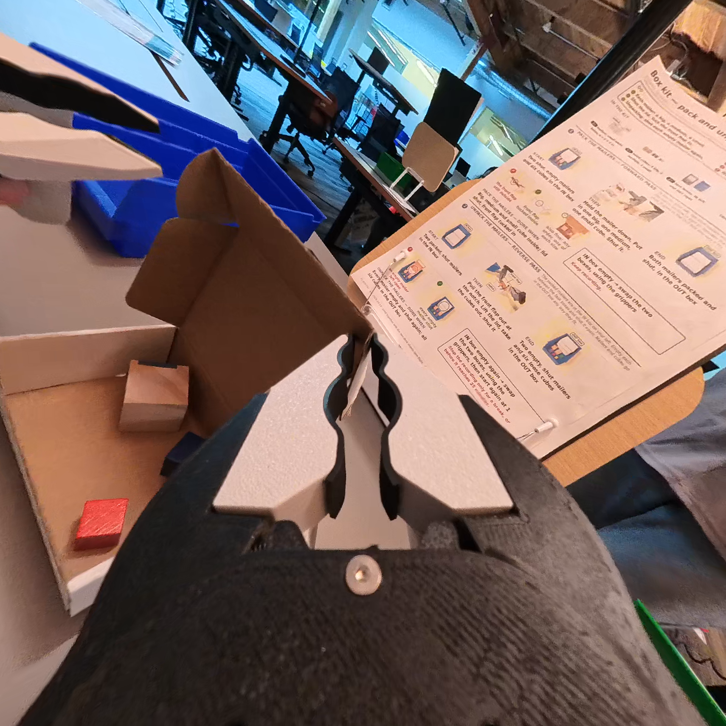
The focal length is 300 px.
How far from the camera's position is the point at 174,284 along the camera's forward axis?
21.7cm

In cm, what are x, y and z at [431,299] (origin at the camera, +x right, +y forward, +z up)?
(8.1, 36.1, 7.5)

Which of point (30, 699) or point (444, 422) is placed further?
point (30, 699)

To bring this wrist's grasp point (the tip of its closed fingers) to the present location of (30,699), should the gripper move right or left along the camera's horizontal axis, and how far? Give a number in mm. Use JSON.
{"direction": "left", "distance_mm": 156}

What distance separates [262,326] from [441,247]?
0.26 meters

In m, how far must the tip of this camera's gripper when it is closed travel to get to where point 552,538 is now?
0.11

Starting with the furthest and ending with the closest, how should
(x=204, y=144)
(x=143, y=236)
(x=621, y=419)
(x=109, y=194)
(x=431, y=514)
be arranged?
(x=204, y=144)
(x=109, y=194)
(x=143, y=236)
(x=621, y=419)
(x=431, y=514)

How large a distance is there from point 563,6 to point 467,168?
2.29 meters

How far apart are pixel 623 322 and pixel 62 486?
1.556 ft

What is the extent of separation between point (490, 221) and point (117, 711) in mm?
429

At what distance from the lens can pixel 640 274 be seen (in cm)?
30.8

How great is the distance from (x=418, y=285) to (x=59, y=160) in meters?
0.31

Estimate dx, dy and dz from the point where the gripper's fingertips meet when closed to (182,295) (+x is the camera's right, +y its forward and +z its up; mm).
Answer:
(-134, 73, 35)

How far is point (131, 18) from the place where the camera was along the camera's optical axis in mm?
831

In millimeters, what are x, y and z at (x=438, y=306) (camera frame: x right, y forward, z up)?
(88, 356, 67)

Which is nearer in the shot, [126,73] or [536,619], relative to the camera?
[536,619]

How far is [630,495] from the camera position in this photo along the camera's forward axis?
0.51 m

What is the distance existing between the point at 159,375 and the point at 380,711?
0.805 feet

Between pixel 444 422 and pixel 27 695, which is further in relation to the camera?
pixel 27 695

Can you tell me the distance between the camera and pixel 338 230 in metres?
2.52

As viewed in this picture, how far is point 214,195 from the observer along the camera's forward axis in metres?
0.19

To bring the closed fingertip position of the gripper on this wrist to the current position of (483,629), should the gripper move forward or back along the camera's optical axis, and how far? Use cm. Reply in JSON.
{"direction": "back", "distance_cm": 10.9}

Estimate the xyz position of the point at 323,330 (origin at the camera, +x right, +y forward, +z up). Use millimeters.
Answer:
(-24, 187, 20)

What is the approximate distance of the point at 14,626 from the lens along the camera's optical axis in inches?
6.00

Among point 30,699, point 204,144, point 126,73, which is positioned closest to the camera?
point 30,699

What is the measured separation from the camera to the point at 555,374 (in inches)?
12.18

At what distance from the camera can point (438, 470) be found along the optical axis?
0.234 ft
